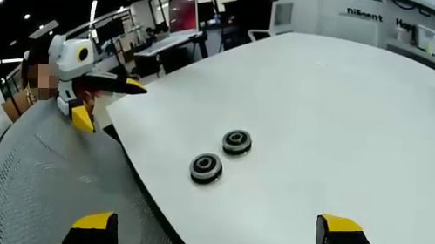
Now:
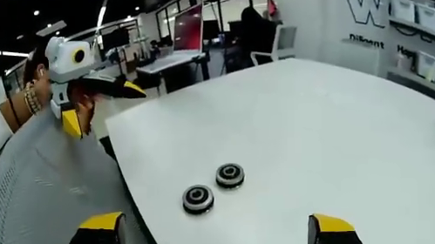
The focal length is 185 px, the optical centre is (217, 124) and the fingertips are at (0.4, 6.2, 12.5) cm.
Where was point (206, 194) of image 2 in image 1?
[213, 162]
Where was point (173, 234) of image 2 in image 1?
[181, 208]
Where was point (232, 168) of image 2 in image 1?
[238, 134]
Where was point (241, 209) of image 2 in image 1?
[249, 177]
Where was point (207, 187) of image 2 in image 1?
[215, 155]
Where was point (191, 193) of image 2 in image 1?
[198, 162]
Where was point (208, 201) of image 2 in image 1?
[217, 169]
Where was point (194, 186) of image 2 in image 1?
[201, 155]
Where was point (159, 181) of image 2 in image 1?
[164, 156]
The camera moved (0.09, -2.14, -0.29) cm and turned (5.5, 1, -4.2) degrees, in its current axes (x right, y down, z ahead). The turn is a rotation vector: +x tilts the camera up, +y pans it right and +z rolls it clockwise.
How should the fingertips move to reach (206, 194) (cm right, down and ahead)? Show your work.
Match in image 1: (213, 162)
Lens distortion: too large to triangulate
Depth by eye ≈ 23.3 cm
Right of the camera ≈ -1.5 cm
Down from the camera ≈ 9.3 cm
From the fingertips = (right, down, depth) − fingertips = (-1.5, 9.3, 23.3) − (0.4, 6.2, 12.5) = (-1.9, 3.1, 10.8) cm
Between the fingers? no
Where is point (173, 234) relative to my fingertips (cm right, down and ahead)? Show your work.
Match in image 1: (181, 208)
Lens distortion: too large to triangulate
Depth by eye ≈ 19.9 cm
Right of the camera ≈ -5.6 cm
Down from the camera ≈ 13.9 cm
From the fingertips = (right, down, depth) − fingertips = (-5.6, 13.9, 19.9) − (0.4, 6.2, 12.5) = (-6.0, 7.7, 7.4) cm
Between the fingers? no
